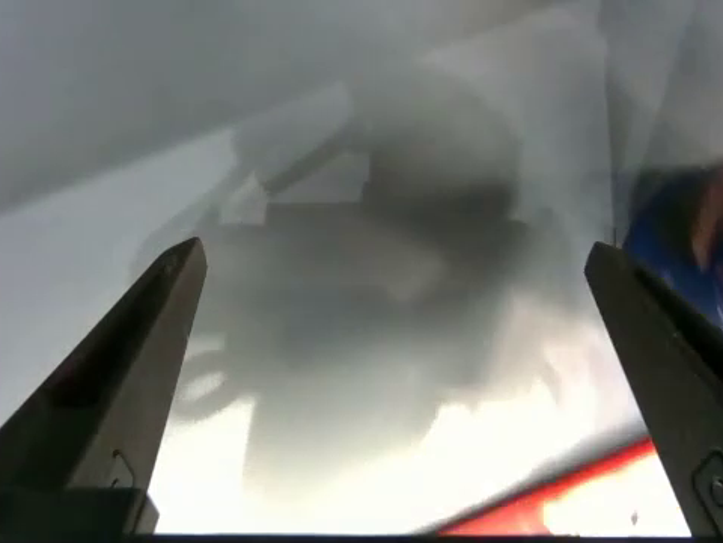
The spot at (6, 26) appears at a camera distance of 5.8 in.
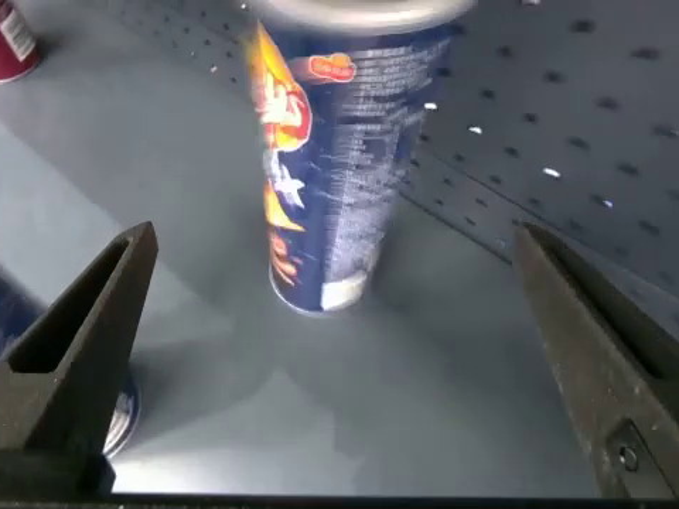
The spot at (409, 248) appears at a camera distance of 12.8 in.
